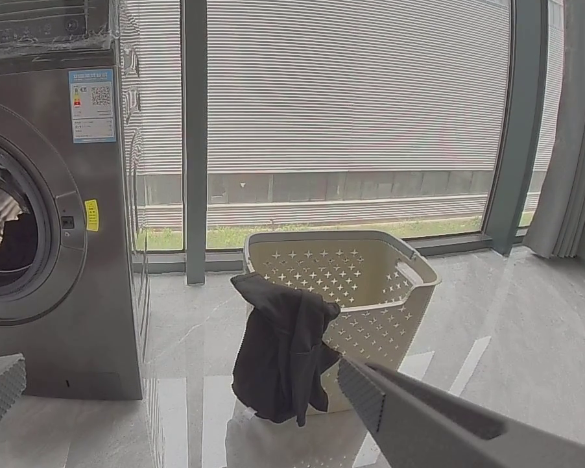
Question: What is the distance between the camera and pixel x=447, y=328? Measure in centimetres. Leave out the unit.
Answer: 113.7

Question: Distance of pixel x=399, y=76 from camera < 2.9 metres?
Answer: yes

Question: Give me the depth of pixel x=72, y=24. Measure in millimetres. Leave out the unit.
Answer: 341

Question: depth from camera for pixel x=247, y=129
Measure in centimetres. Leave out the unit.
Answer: 112.1

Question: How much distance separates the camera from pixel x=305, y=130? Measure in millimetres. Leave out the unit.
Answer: 1201

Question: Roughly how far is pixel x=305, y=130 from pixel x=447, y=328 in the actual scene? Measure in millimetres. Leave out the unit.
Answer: 825

